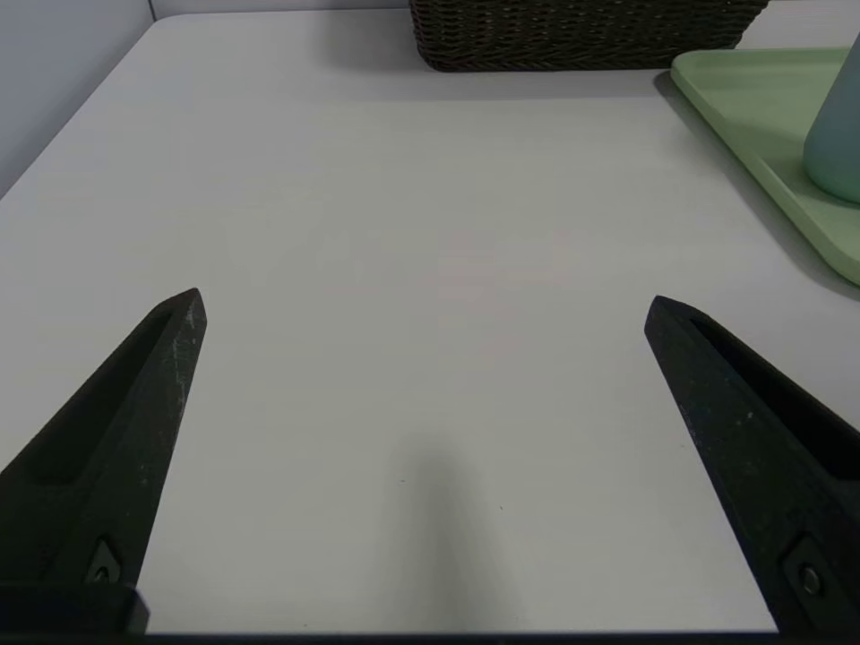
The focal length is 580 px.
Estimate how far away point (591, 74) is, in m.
0.432
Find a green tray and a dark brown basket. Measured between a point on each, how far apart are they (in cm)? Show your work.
Green tray: pixel (757, 90), depth: about 40.0 cm
Dark brown basket: pixel (477, 34), depth: about 41.3 cm
Gap across the image: about 19.9 cm
Depth gap = 41.3 - 40.0 = 1.3 cm
Distance = sqrt(gap across the image^2 + depth gap^2) = sqrt(19.9^2 + 1.3^2) = 19.9 cm
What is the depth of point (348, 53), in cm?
47.7
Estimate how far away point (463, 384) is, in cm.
22.6
